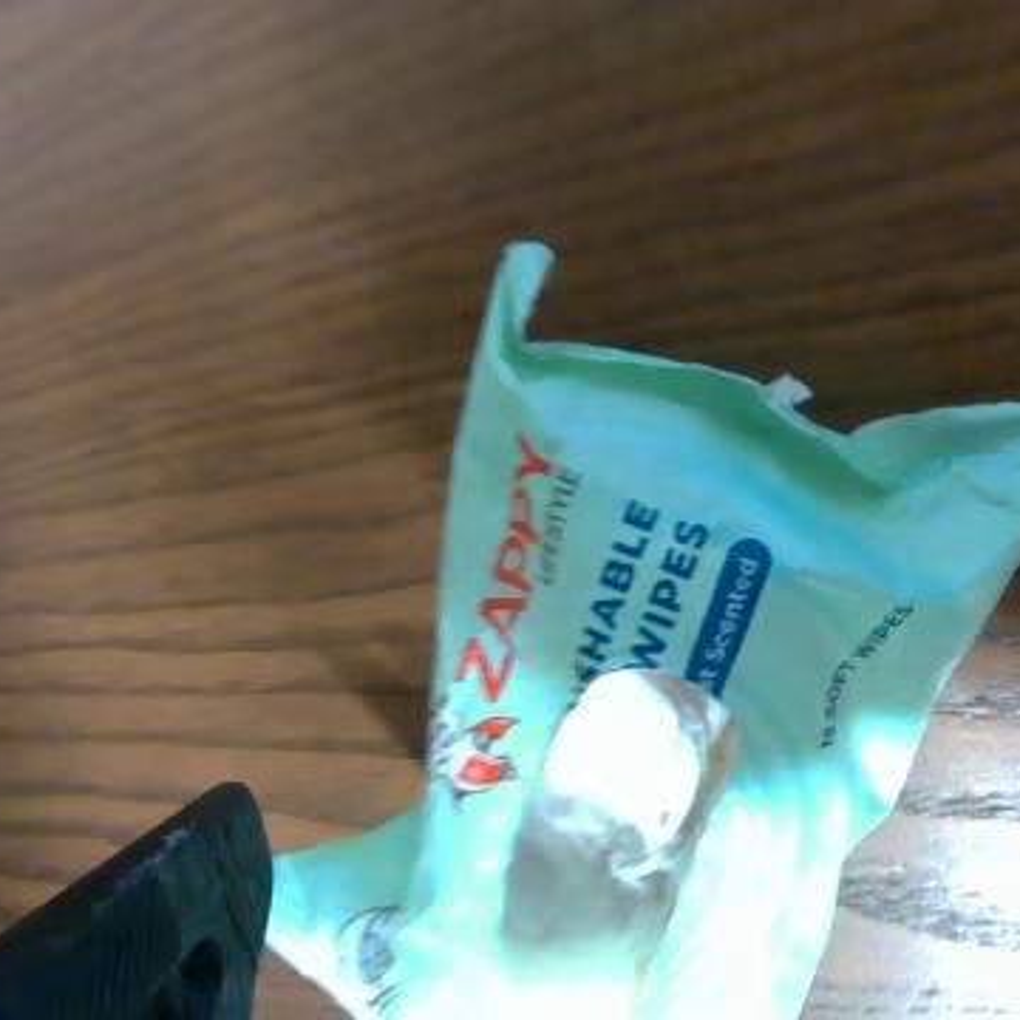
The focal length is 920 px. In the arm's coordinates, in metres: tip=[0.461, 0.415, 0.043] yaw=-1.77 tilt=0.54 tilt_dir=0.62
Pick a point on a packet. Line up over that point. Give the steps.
Packet: pixel (701, 539)
Spot straight below the gripper: (657, 811)
Gap right in the image ≈ 0.005 m
Gap up in the image ≈ 0.031 m
Image right, in the arm's axes = (cos(yaw), sin(yaw)) = (cos(-1.77), sin(-1.77)) = (-0.198, -0.980)
Image up, in the arm's axes = (-sin(yaw), cos(yaw)) = (0.980, -0.198)
Move = gap right × image right + gap up × image up = 0.005 × (-0.198, -0.980) + 0.031 × (0.980, -0.198) = (0.029, -0.011) m
Goal = tip + move = (0.461, 0.415) + (0.029, -0.011) = (0.490, 0.404) m
Distance to move = √(0.029² + (-0.011)²) = 0.031 m
Lined up before moving (within 0.02 m)? 0.031 ≥ 0.02, so no
